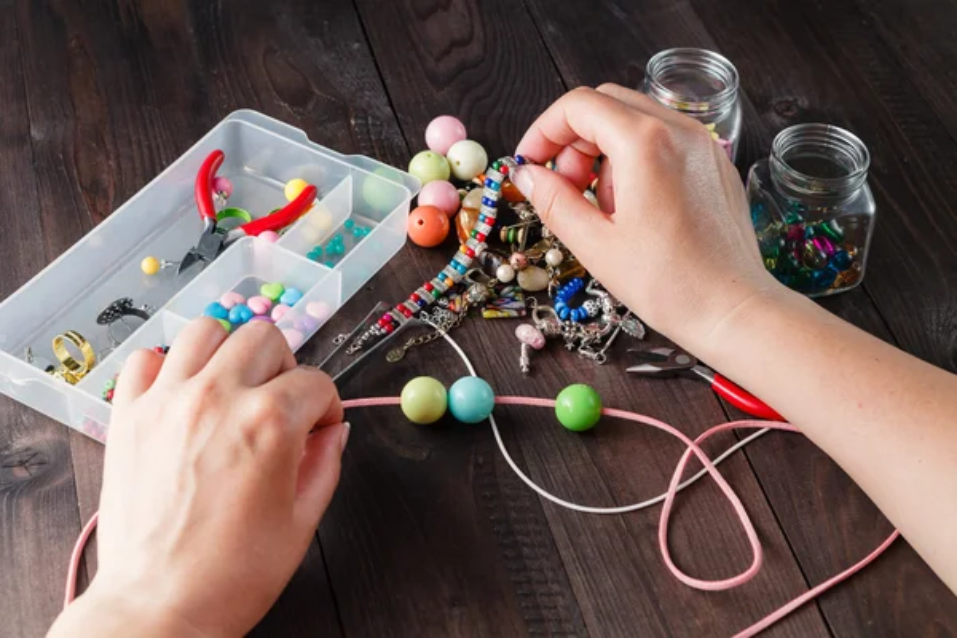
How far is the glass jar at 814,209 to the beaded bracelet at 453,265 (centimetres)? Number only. 17.1
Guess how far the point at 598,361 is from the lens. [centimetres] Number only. 80.8
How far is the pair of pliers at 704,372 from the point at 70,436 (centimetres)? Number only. 27.8
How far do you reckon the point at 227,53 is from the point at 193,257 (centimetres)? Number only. 16.5
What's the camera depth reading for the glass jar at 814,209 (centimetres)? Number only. 83.6
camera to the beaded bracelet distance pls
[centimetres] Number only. 83.8
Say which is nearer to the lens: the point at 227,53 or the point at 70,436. point at 70,436
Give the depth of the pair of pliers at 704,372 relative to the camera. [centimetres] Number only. 79.3
